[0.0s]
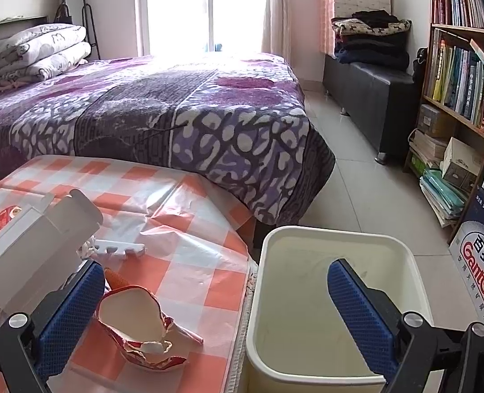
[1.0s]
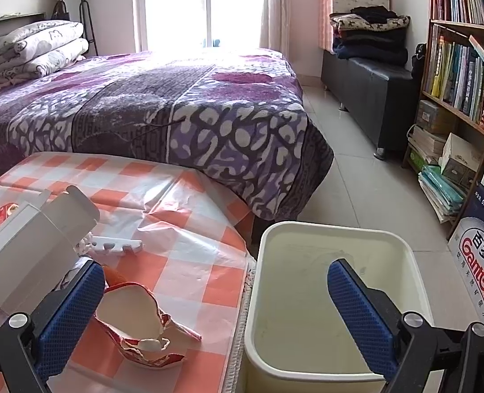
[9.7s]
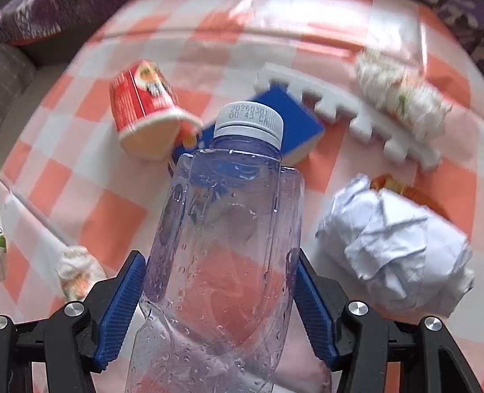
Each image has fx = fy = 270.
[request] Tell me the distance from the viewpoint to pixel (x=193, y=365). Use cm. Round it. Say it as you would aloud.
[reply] eight centimetres
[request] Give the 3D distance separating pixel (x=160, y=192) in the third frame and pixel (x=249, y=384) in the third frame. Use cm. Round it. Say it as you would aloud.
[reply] fifteen centimetres
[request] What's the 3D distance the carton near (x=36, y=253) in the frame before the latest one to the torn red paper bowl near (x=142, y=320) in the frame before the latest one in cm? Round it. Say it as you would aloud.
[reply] thirteen centimetres
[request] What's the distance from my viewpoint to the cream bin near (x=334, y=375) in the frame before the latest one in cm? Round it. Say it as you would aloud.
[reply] twenty-one centimetres
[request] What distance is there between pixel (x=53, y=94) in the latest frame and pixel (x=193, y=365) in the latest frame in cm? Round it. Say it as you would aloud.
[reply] thirty-nine centimetres
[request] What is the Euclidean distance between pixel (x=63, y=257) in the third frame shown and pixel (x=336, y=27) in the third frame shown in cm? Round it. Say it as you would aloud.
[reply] thirty centimetres
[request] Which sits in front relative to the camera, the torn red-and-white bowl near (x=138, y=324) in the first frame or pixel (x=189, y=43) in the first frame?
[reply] the torn red-and-white bowl near (x=138, y=324) in the first frame
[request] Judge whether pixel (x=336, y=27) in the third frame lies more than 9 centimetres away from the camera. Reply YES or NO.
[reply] YES
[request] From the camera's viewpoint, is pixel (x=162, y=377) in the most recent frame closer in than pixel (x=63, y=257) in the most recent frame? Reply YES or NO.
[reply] YES
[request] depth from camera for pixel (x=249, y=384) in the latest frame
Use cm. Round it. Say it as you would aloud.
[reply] eight centimetres
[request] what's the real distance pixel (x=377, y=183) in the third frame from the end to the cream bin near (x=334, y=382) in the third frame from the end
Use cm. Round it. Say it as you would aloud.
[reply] ninety-six centimetres
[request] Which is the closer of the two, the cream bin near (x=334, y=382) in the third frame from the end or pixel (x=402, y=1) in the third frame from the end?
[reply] the cream bin near (x=334, y=382) in the third frame from the end
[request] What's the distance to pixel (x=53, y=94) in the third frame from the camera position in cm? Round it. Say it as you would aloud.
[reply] thirty centimetres
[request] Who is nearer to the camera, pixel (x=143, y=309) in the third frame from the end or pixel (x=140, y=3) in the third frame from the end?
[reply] pixel (x=143, y=309) in the third frame from the end
